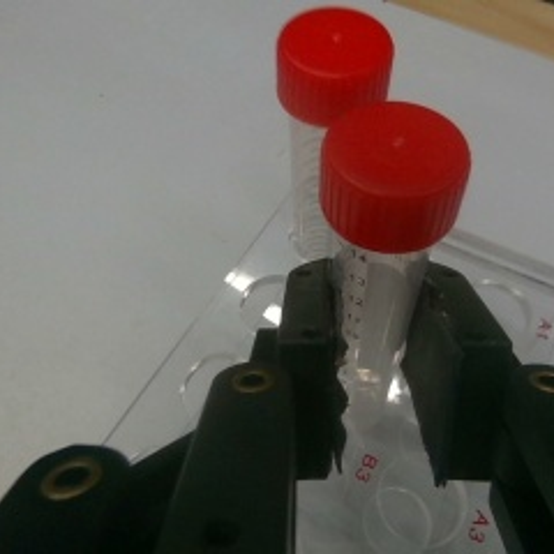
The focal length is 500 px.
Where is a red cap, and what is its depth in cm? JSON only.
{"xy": [335, 49], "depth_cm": 8.6}
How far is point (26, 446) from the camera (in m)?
0.173
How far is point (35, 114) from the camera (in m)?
0.266
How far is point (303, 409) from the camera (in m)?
0.078
